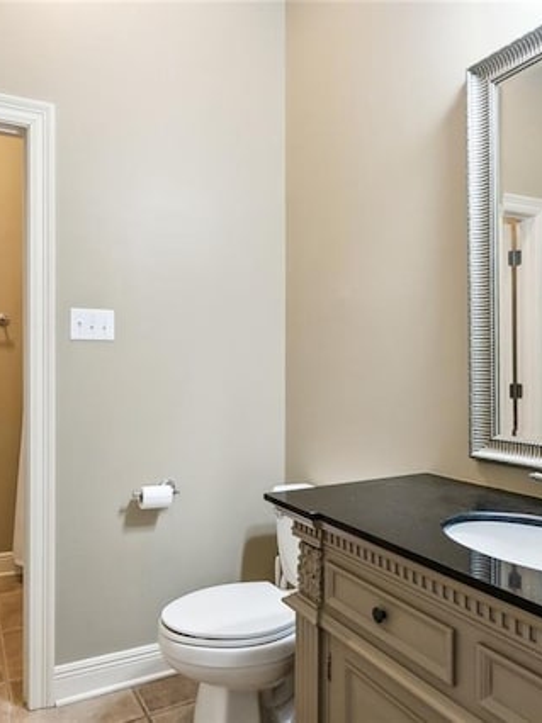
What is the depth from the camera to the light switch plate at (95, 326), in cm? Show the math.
Edges: (69, 324), (115, 324)
True size across the line of sight ≈ 15.9 cm
Size in the image = 115 - 69 = 46 px
Focal length ≈ 530 px
Depth = focal length × true size / size in the image = 530 × 15.9 / 46 = 183.2 cm
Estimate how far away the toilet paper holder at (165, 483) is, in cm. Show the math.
Edges: (132, 494), (179, 492)
True size across the line of sight ≈ 17.0 cm
Size in the image = √((179 - 132)² + (494 - 492)²) = 47 px
Depth = focal length × true size / size in the image = 530 × 17.0 / 47 = 191.7 cm
